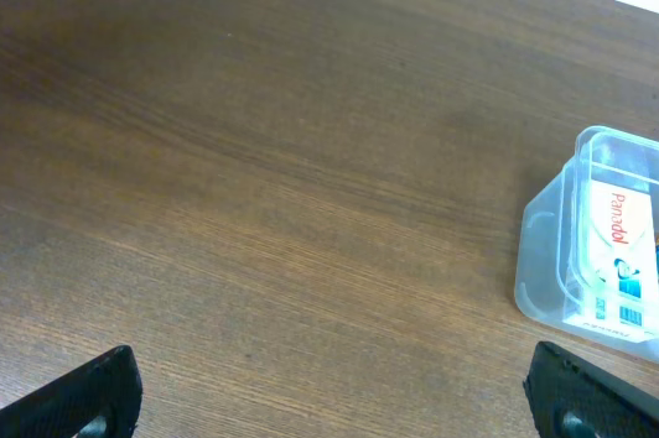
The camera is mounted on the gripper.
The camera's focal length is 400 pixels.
### How far past the fingertips, in the pointing direction, is the container at pixel <622, 196>?
23.5 centimetres

### Need the left-right offset of the container at pixel <622, 196> wrt the fingertips.
right 23.4 centimetres

